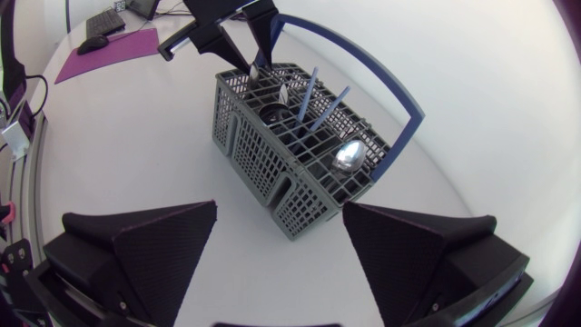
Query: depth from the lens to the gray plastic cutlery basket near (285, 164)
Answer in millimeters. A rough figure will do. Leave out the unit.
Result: 206
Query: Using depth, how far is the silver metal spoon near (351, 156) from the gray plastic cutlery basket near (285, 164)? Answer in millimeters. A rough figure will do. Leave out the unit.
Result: 66
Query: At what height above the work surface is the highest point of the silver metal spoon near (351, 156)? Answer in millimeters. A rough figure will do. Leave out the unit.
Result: 153
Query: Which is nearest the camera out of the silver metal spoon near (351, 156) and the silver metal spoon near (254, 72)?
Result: silver metal spoon near (351, 156)
